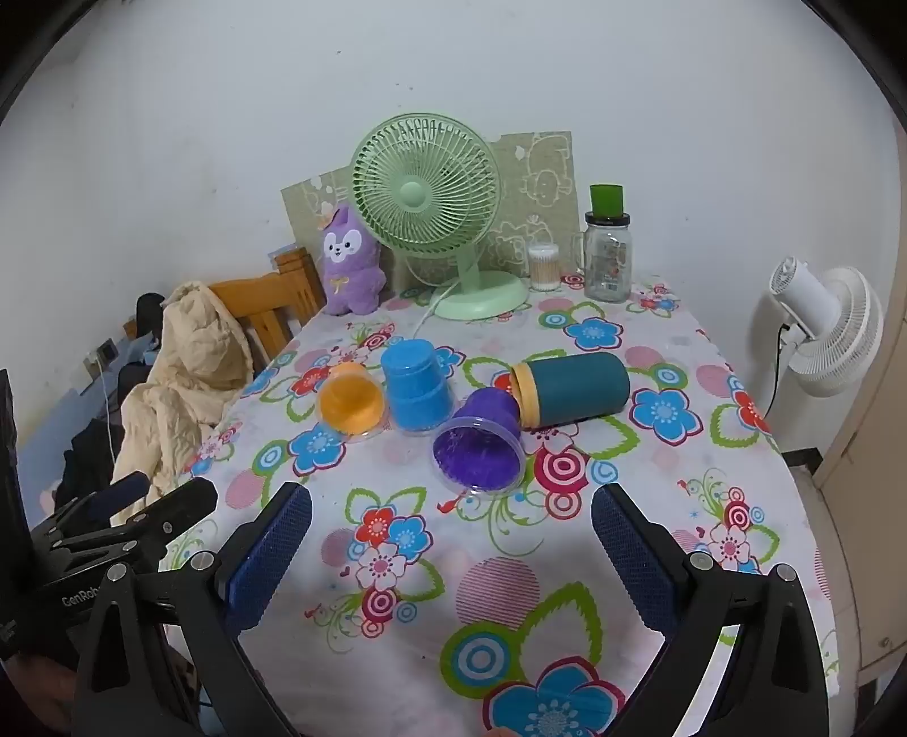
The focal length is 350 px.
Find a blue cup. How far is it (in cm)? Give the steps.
Pixel: (417, 385)
Opposite edges: (406, 340), (426, 431)
Size in pixels = √((426 − 406)² + (431 − 340)²) = 93 px
Real size ≈ 9.3 cm
Depth = focal length × real size ÷ size in pixels = 350 × 9.3 ÷ 93 = 35.0 cm
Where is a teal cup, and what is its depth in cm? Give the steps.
Pixel: (579, 388)
Opposite edges: (566, 356), (575, 422)
Size in pixels = √((575 − 566)² + (422 − 356)²) = 67 px
Real size ≈ 6.3 cm
Depth = focal length × real size ÷ size in pixels = 350 × 6.3 ÷ 67 = 32.9 cm
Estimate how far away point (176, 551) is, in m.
0.266
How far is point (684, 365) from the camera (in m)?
0.360
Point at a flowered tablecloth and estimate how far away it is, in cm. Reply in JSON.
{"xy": [709, 511], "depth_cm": 21.4}
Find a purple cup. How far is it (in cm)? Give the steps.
Pixel: (482, 443)
Opposite edges: (432, 445), (520, 436)
Size in pixels = √((520 − 432)² + (445 − 436)²) = 88 px
Real size ≈ 6.9 cm
Depth = focal length × real size ÷ size in pixels = 350 × 6.9 ÷ 88 = 27.4 cm
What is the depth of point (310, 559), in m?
0.256
